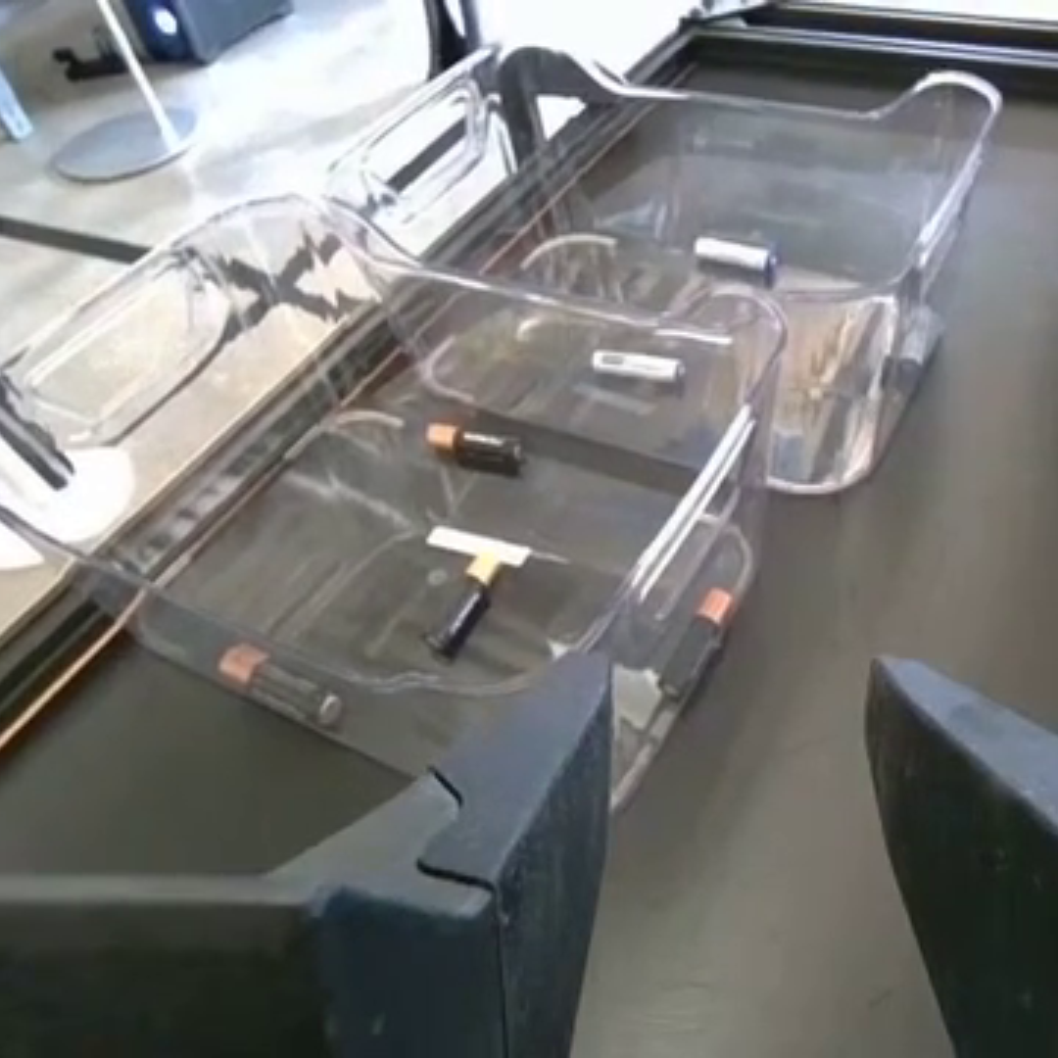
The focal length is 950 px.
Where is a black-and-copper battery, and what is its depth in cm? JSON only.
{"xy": [480, 451], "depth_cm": 41.8}
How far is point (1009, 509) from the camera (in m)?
0.37
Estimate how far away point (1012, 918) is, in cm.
7.2
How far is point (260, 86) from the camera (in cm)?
282.9
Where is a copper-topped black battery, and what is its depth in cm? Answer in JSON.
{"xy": [465, 606], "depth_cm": 36.3}
